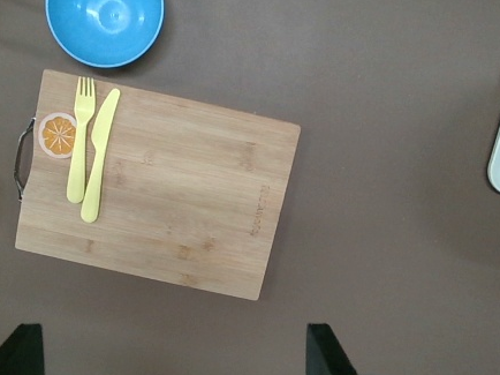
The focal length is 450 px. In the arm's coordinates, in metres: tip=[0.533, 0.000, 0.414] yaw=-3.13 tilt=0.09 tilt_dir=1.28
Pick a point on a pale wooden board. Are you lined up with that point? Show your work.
Pale wooden board: at (177, 194)
Spot straight below the gripper: (204, 159)
Gap right in the picture ~ -0.035 m
Gap up in the picture ~ -0.044 m
Picture right, in the arm's axes = (cos(yaw), sin(yaw)) = (cos(-3.13), sin(-3.13)) = (-1.000, -0.012)
Picture up, in the arm's axes = (-sin(yaw), cos(yaw)) = (0.012, -1.000)
Move = gap right * picture right + gap up * picture up = -0.035 * (-1.000, -0.012) + (-0.044) * (0.012, -1.000) = (0.034, 0.044) m
New position = tip + move = (0.533, 0.000) + (0.034, 0.044) = (0.567, 0.044) m
Length of the move = sqrt(0.034**2 + 0.044**2) = 0.056 m
Lined up (within 0.02 m)? 0.056 >= 0.02, so no
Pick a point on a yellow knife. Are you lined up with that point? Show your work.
Yellow knife: at (98, 154)
Spot straight below the gripper: (204, 159)
Gap right in the picture ~ -0.132 m
Gap up in the picture ~ 0.011 m
Picture right, in the arm's axes = (cos(yaw), sin(yaw)) = (cos(-3.13), sin(-3.13)) = (-1.000, -0.012)
Picture up, in the arm's axes = (-sin(yaw), cos(yaw)) = (0.012, -1.000)
Move = gap right * picture right + gap up * picture up = -0.132 * (-1.000, -0.012) + 0.011 * (0.012, -1.000) = (0.132, -0.009) m
New position = tip + move = (0.533, 0.000) + (0.132, -0.009) = (0.665, -0.009) m
Length of the move = sqrt(0.132**2 + (-0.009)**2) = 0.132 m
Lined up (within 0.02 m)? 0.132 >= 0.02, so no
